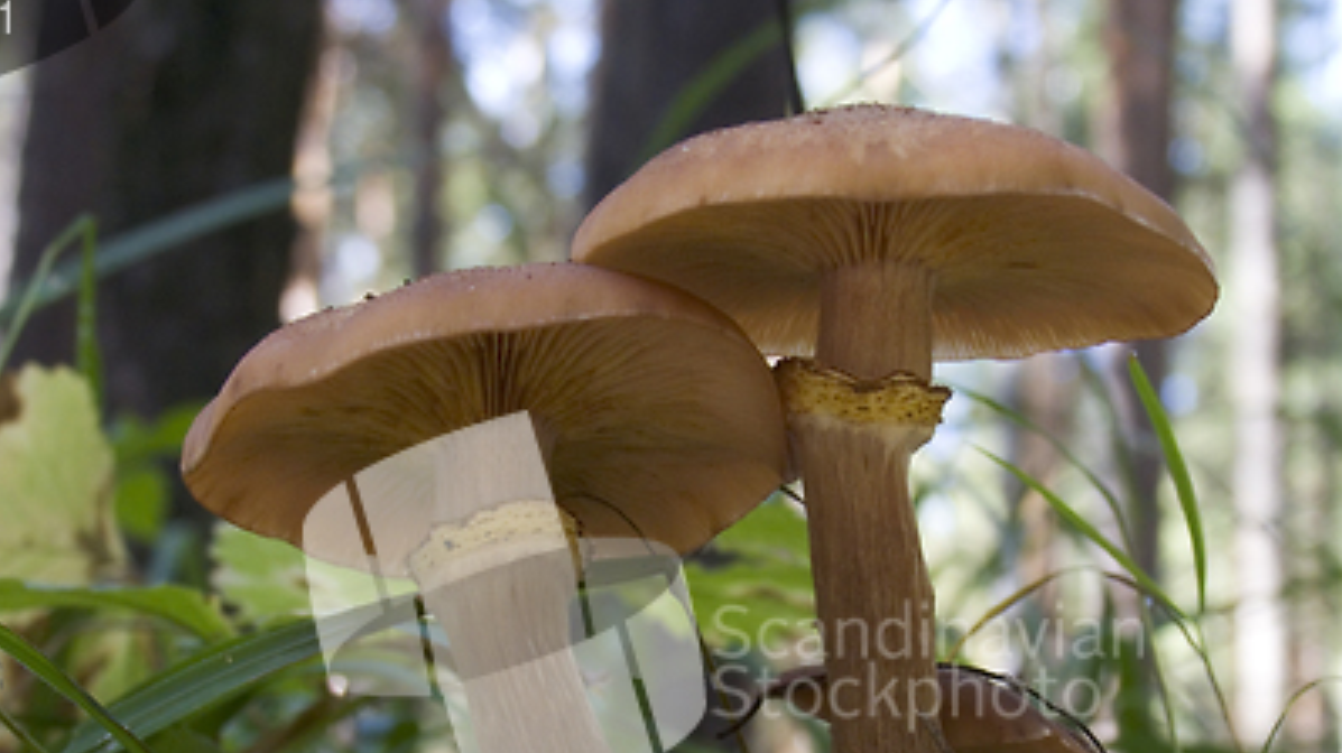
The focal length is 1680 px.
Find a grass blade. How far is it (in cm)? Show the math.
Location: (1175, 475)
Edge pixels: (1135, 358), (1202, 610)
Size in the image = √((1202 - 1135)² + (610 - 358)²) = 261 px
Real size ≈ 3.1 cm
Depth = focal length × real size / size in the image = 1680 × 3.1 / 261 = 20.0 cm
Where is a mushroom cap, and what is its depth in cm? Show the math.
Location: (909, 206)
Edge pixels: (600, 206), (1205, 260)
Size in the image = √((1205 - 600)² + (260 - 206)²) = 607 px
Real size ≈ 7.1 cm
Depth = focal length × real size / size in the image = 1680 × 7.1 / 607 = 19.7 cm
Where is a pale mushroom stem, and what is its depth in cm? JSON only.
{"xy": [896, 721], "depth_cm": 19.3}
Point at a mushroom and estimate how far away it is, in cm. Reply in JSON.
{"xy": [855, 411], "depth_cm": 19.8}
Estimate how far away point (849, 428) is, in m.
0.199
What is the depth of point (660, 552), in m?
0.238
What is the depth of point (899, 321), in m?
0.205
